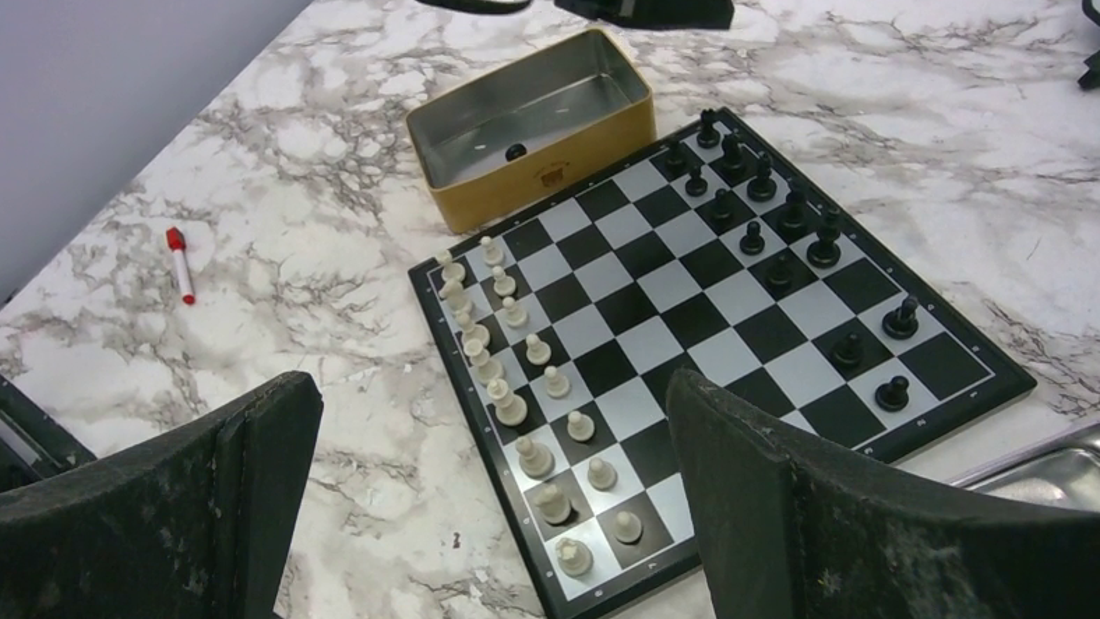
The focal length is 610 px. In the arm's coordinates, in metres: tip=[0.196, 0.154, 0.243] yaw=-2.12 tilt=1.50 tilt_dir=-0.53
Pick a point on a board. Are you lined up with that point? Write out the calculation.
Board: pixel (645, 295)
Spot straight below the gripper: (613, 574)
Error right in the image ≈ 0.040 m
Error up in the image ≈ 0.171 m
Image right, in the arm's axes = (cos(yaw), sin(yaw)) = (cos(-2.12), sin(-2.12)) = (-0.522, -0.853)
Image up, in the arm's axes = (-sin(yaw), cos(yaw)) = (0.853, -0.522)
Move = error right × image right + error up × image up = 0.040 × (-0.522, -0.853) + 0.171 × (0.853, -0.522) = (0.125, -0.123) m
Goal = tip + move = (0.196, 0.154) + (0.125, -0.123) = (0.321, 0.031) m
Length of the move = √(0.125² + (-0.123)²) = 0.175 m
Lined up (within 0.02 m)? 0.175 ≥ 0.02, so no
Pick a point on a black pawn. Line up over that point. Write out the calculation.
Black pawn: pixel (892, 397)
Spot straight below the gripper: (613, 574)
Error right in the image ≈ 0.158 m
Error up in the image ≈ 0.077 m
Image right, in the arm's axes = (cos(yaw), sin(yaw)) = (cos(-2.12), sin(-2.12)) = (-0.522, -0.853)
Image up, in the arm's axes = (-sin(yaw), cos(yaw)) = (0.853, -0.522)
Move = error right × image right + error up × image up = 0.158 × (-0.522, -0.853) + 0.077 × (0.853, -0.522) = (-0.017, -0.175) m
Goal = tip + move = (0.196, 0.154) + (-0.017, -0.175) = (0.179, -0.021) m
Length of the move = √((-0.017)² + (-0.175)²) = 0.176 m
Lined up already (within 0.02 m)? 0.176 ≥ 0.02, so no
